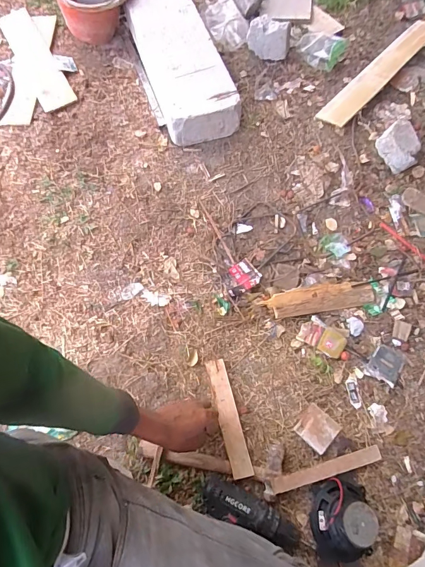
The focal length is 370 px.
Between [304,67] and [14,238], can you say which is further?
[304,67]

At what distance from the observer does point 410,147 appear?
0.974 metres

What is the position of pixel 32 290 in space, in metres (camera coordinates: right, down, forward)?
(-0.430, 0.018, 0.875)

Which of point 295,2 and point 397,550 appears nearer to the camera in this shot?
point 397,550

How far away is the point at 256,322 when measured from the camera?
0.854 m

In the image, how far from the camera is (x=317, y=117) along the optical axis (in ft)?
3.506

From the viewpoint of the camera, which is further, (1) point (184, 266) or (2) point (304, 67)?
(2) point (304, 67)

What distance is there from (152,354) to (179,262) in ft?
0.781

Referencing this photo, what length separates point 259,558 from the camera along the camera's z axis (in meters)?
0.513

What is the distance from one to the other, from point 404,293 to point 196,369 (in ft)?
1.737

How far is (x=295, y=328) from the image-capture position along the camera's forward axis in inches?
33.70

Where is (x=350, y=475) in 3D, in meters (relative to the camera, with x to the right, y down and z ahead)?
(0.264, 0.367, 0.694)

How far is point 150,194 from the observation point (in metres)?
0.966

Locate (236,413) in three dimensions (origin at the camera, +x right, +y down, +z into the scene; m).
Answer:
(0.047, 0.256, 0.714)

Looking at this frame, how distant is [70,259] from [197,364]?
1.362 feet

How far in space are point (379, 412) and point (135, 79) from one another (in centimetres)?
114.1

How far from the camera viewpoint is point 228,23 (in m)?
1.162

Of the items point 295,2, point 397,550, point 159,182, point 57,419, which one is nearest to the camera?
point 57,419

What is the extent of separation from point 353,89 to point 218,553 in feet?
3.859

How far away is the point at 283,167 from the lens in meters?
1.022

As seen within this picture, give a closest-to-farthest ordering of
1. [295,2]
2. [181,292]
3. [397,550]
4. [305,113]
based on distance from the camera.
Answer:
[397,550], [181,292], [305,113], [295,2]

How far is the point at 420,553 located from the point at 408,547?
0.061 ft

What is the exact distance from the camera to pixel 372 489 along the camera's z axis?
0.694 meters
